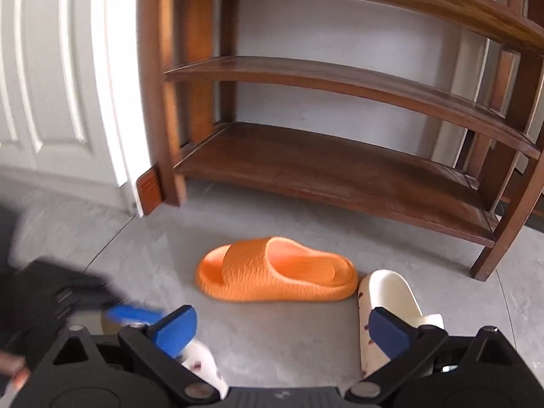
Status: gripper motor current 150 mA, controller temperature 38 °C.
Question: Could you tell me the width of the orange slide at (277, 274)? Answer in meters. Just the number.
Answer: 0.095

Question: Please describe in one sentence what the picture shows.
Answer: A gripper with blue pads is positioned above a grey tiled floor where an orange slipper and pale footwear lie in front of an empty wooden rack.

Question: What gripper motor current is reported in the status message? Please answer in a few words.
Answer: 150 mA

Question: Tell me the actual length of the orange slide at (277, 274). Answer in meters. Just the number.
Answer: 0.248

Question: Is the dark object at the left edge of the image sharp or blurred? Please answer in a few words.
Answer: It is blurred.

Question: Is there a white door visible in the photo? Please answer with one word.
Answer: Yes

